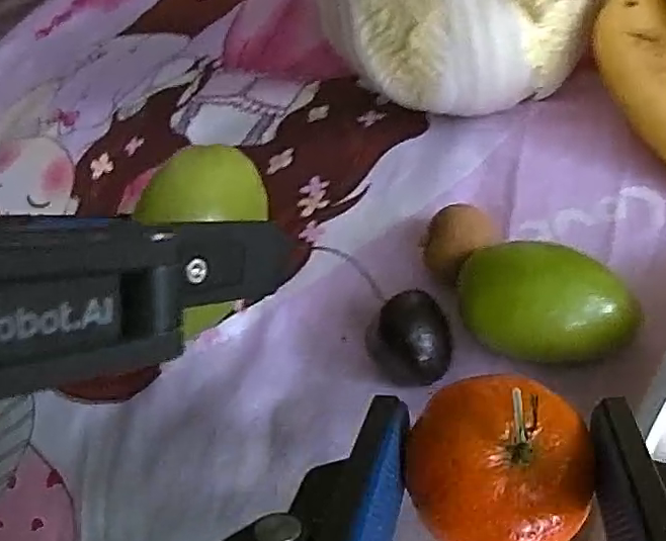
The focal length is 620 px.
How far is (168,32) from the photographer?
37.7 centimetres

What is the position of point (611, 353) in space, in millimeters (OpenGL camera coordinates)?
(87, -27, -181)

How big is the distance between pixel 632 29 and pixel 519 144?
66mm

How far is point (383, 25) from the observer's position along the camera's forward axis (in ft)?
0.715

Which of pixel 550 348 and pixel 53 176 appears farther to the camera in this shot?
pixel 53 176

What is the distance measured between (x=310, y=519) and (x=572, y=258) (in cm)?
12.3

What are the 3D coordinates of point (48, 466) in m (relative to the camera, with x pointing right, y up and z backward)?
(-0.123, -0.080, -0.232)

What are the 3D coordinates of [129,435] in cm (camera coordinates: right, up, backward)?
(-8.2, -6.3, -22.8)

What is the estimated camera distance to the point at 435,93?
235 millimetres

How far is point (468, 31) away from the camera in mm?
198

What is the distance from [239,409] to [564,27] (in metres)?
0.182

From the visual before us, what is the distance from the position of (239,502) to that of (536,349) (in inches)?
4.33

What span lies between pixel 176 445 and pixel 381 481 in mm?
138

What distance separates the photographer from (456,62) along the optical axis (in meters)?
0.213

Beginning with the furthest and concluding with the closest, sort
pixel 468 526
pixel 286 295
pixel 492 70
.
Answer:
1. pixel 286 295
2. pixel 492 70
3. pixel 468 526

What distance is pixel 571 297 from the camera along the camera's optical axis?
171 millimetres

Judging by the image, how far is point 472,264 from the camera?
0.189 metres

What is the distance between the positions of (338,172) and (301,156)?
0.89 inches

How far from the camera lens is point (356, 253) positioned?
0.237 m

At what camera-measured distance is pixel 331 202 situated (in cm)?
25.6

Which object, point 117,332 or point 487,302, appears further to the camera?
point 487,302

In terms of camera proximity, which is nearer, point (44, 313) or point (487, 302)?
point (44, 313)

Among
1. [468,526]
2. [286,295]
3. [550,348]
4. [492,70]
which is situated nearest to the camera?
[468,526]
